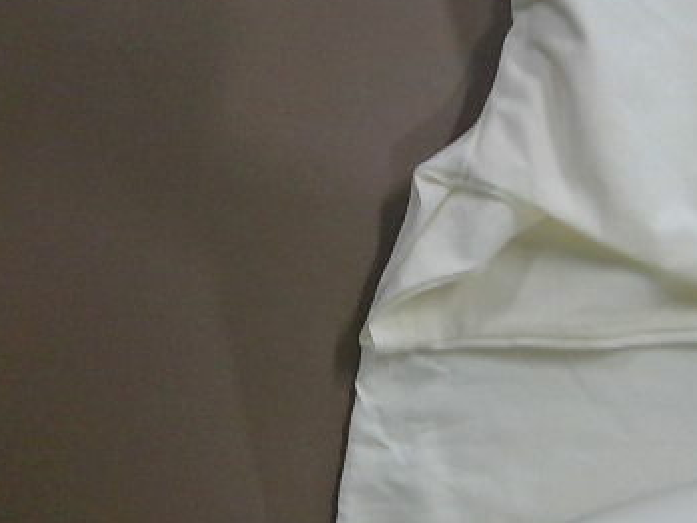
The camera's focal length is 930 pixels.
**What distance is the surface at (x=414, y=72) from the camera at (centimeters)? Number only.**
32.5

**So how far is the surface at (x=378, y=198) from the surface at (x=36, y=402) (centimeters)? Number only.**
13.3

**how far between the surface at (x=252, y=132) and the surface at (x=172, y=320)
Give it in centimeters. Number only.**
7.0

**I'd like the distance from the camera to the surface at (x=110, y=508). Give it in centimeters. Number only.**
32.9

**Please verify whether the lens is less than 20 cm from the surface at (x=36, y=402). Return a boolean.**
false

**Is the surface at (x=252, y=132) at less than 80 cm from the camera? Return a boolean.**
true

